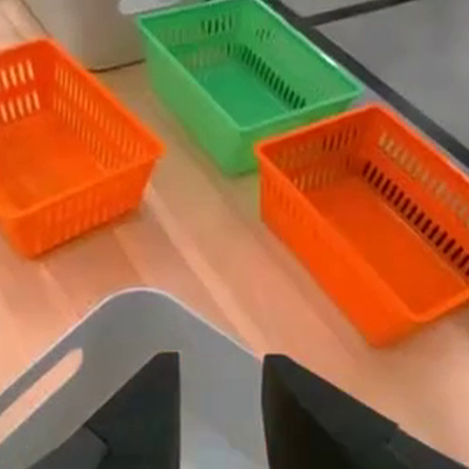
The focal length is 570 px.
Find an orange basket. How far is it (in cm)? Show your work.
Pixel: (405, 240)
Opposite edges: (316, 275), (446, 161)
Apparent size = √((446 - 316)² + (275 - 161)²) = 173 px
Actual size ≈ 11.6 cm
Distance from the camera = focal length · actual size / apparent size = 570 · 11.6 / 173 = 38.2 cm
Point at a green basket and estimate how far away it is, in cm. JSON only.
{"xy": [245, 79], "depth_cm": 48.8}
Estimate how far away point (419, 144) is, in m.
0.38
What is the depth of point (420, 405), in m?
0.33
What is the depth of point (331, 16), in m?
2.19
